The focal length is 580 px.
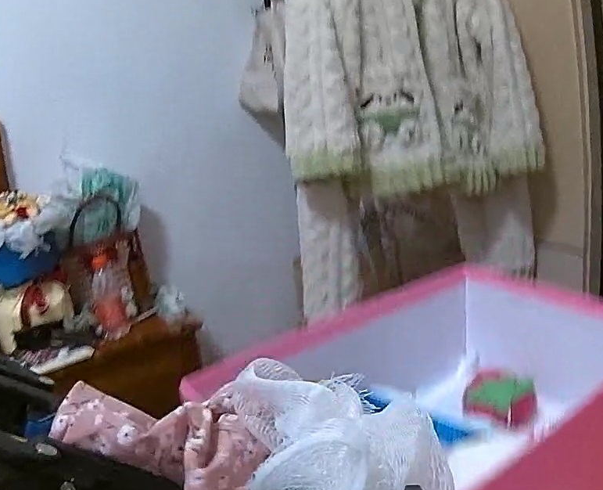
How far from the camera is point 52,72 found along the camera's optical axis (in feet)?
4.471

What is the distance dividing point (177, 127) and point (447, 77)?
0.755 m

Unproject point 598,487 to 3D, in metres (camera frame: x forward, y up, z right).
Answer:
(0.327, -0.154, 0.198)

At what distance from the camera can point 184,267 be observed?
162.6cm

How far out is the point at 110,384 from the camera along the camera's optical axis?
3.813 ft

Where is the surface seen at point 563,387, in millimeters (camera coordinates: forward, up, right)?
(448, -114, 222)

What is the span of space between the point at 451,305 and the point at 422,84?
69.3 cm

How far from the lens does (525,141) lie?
1.159 metres

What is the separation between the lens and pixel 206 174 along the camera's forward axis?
162.5 cm

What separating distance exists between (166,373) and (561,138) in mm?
1029

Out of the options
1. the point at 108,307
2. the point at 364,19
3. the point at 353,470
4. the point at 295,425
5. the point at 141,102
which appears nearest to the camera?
the point at 353,470

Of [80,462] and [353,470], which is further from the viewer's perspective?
[80,462]

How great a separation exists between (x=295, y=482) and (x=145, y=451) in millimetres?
58

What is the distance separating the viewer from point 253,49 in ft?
5.231

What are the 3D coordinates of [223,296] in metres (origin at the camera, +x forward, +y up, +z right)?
(1.698, -0.146, -0.228)

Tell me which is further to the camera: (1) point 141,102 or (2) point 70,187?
(1) point 141,102

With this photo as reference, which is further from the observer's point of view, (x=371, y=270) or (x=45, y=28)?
(x=371, y=270)

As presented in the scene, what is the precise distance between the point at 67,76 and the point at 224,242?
65.2cm

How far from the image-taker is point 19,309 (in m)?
1.182

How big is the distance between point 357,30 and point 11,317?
92.8 cm

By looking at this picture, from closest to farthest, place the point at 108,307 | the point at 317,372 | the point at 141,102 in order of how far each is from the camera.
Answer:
the point at 317,372 → the point at 108,307 → the point at 141,102

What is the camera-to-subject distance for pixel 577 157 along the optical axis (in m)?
1.214

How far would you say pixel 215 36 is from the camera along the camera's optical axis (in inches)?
61.63
